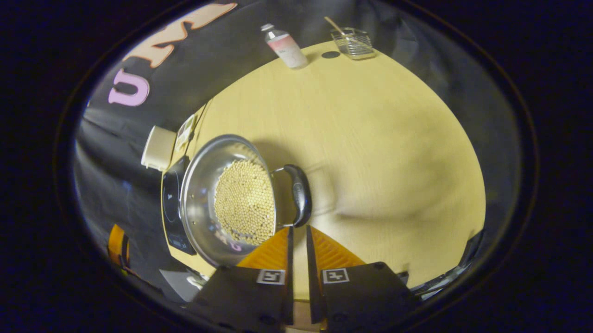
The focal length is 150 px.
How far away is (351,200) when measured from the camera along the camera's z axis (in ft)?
0.669

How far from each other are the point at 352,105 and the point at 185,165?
1.574 feet

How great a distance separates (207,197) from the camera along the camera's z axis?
0.309 m

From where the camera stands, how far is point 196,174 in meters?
0.286

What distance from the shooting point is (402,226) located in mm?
160

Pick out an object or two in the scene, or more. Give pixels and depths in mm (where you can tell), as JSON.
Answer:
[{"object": "cooktop", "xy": [170, 208]}, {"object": "pot", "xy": [204, 194], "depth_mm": 306}]

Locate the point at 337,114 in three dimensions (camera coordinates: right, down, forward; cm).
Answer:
(7.3, -11.5, 24.9)

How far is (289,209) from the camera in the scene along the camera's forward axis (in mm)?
238

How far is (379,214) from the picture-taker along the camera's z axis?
0.181 metres

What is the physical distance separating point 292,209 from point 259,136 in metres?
0.190

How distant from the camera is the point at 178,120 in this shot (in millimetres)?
540

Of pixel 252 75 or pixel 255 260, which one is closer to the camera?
pixel 255 260

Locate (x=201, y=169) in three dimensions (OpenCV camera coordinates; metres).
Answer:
(-0.218, 0.000, 0.288)

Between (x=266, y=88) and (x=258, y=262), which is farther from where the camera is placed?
(x=266, y=88)

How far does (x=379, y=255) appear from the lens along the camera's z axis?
161 millimetres

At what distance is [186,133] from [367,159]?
26.15 inches

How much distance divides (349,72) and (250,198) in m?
0.382

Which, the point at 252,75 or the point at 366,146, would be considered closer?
the point at 366,146
